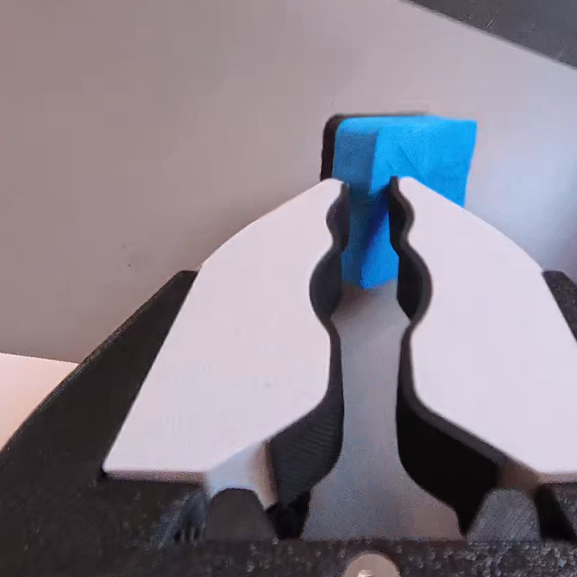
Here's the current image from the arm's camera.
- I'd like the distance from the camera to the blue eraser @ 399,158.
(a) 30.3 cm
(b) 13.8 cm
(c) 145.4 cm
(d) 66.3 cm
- (b)
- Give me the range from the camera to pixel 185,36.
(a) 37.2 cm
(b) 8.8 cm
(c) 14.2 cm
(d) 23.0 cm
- (d)
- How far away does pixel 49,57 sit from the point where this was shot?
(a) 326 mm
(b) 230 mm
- (b)
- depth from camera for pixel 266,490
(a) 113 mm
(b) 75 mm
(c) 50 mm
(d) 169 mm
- (b)
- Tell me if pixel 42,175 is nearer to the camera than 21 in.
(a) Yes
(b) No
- (a)
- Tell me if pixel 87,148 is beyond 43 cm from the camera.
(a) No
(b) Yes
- (a)
